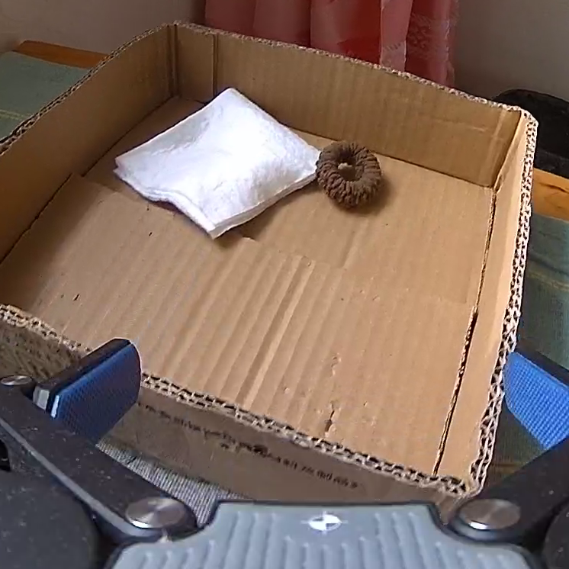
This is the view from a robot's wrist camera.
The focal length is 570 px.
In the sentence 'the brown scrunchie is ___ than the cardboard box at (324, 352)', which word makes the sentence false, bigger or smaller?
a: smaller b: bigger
b
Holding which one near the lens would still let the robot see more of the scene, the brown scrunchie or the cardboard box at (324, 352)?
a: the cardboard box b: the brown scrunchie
b
